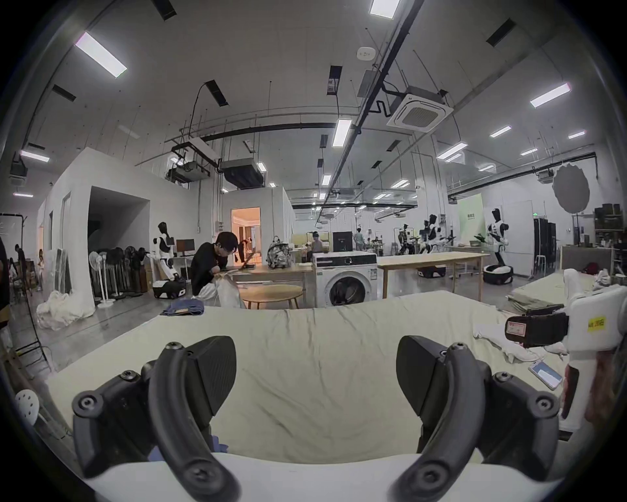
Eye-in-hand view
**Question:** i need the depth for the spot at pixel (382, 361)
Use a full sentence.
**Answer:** From the lens, the spot at pixel (382, 361) is about 0.54m away.

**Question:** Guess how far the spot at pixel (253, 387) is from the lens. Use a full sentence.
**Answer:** The range from the camera to the spot at pixel (253, 387) is 0.43m.

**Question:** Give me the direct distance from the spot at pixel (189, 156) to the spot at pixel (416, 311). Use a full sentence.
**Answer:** The spot at pixel (189, 156) and the spot at pixel (416, 311) are 6.83m apart.

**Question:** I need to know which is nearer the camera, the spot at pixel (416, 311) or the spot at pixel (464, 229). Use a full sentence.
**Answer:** Out of the spot at pixel (416, 311) and the spot at pixel (464, 229), closest to the camera is the spot at pixel (416, 311).

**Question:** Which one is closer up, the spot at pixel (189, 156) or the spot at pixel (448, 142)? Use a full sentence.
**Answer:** For the spot at pixel (189, 156) versus the spot at pixel (448, 142), closer to the camera is the spot at pixel (189, 156).

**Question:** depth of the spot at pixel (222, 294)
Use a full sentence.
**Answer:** From the lens, the spot at pixel (222, 294) is about 1.62m away.

